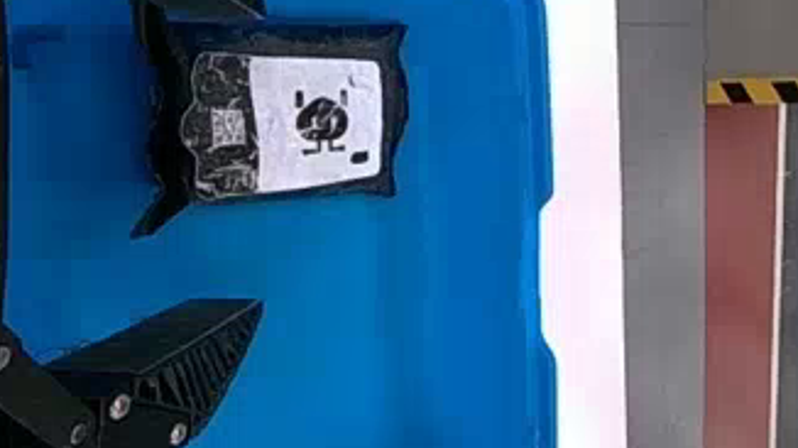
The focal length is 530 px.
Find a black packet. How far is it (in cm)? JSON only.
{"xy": [282, 108], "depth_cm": 22.3}
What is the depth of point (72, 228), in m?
0.205
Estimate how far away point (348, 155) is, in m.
0.248
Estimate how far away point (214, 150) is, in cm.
20.3
